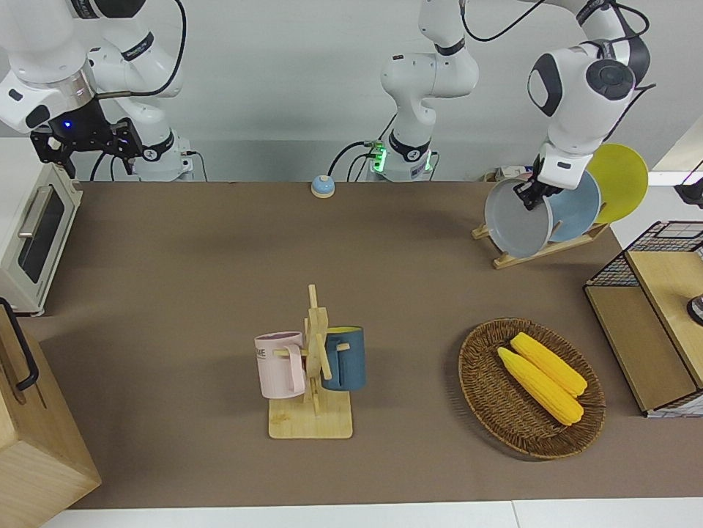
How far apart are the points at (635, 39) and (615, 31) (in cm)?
3.6
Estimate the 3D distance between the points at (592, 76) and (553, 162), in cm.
15.4
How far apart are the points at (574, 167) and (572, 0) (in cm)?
30.8
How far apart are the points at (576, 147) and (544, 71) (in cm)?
14.1
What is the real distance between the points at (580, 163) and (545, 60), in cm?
18.7
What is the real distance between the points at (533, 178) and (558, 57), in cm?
22.9
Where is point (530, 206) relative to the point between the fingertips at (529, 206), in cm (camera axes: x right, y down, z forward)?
-1.0, 0.3, -2.2
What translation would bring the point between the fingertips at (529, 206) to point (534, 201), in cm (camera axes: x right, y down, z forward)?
-1.6, -0.5, -4.6
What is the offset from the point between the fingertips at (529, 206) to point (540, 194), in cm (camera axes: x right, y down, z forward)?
-2.1, -1.4, -7.8
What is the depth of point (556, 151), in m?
0.795
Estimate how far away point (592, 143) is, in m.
0.761
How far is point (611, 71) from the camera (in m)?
0.685
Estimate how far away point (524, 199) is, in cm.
92.8
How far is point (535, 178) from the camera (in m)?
0.889
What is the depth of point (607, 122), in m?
0.712
